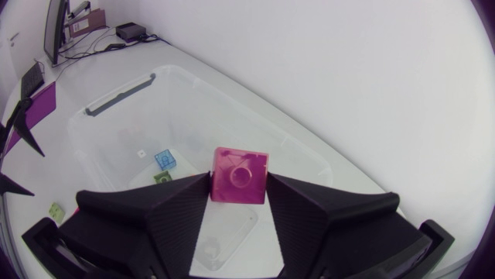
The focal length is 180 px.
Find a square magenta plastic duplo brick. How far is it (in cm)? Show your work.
Position in the image: (240, 165)
Opposite edges: (237, 202), (241, 150)
Apparent size = √((241 − 237)² + (202 − 150)²) = 52 px
Real size ≈ 3.7 cm
Depth = focal length × real size ÷ apparent size = 180 × 3.7 ÷ 52 = 12.8 cm
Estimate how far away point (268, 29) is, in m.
0.413
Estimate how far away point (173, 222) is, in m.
0.065
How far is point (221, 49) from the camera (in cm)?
55.2
